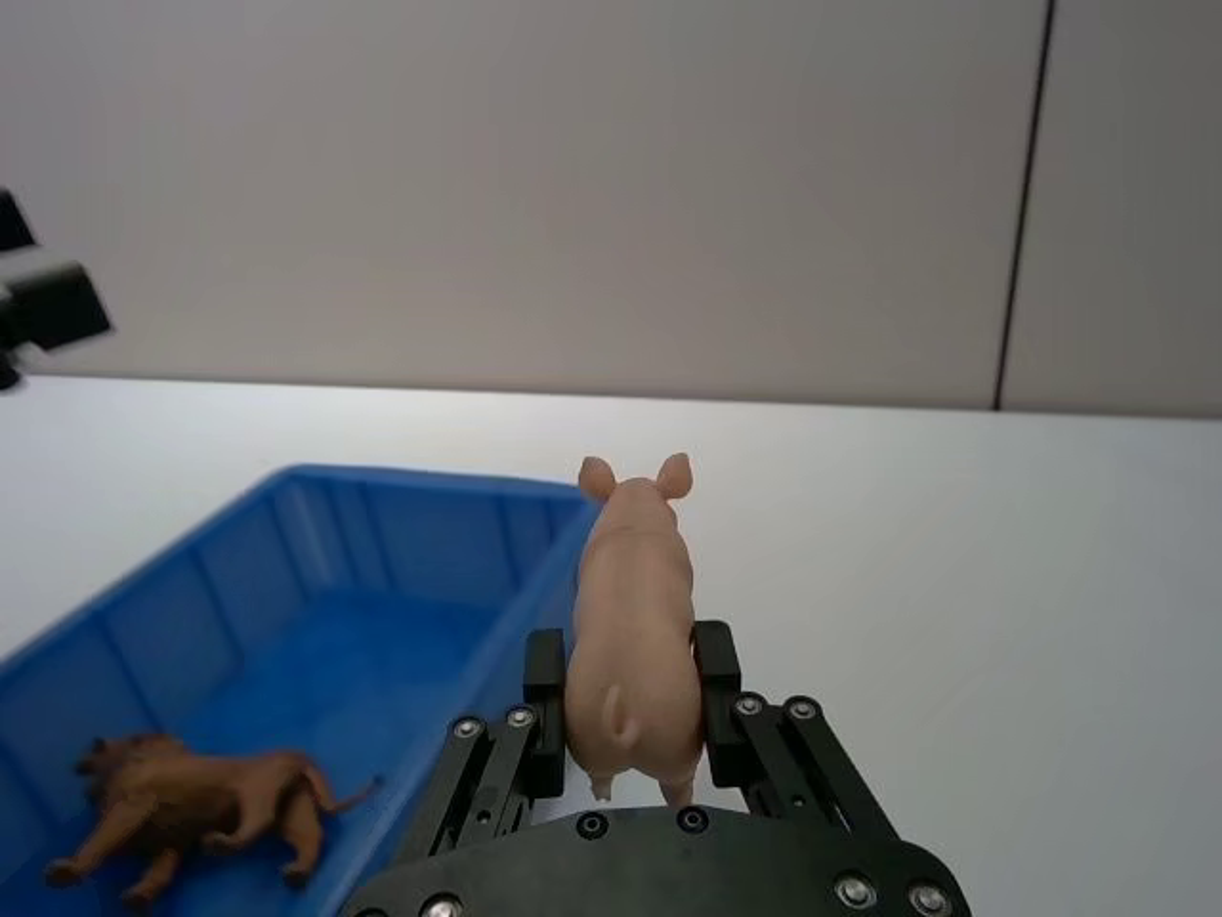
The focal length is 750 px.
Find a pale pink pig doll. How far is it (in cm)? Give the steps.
Pixel: (632, 621)
Edge pixels: (571, 633), (689, 629)
Apparent span = √((689 − 571)² + (633 − 629)²) = 118 px
Actual span ≈ 2.6 cm
Depth = focal length × actual span ÷ apparent span = 750 × 2.6 ÷ 118 = 16.5 cm
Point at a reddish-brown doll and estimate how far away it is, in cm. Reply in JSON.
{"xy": [191, 803], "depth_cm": 25.1}
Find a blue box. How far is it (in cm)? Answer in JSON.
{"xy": [459, 526], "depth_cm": 35.1}
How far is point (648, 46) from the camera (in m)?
0.468
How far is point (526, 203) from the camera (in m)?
0.542
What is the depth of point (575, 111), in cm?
50.0
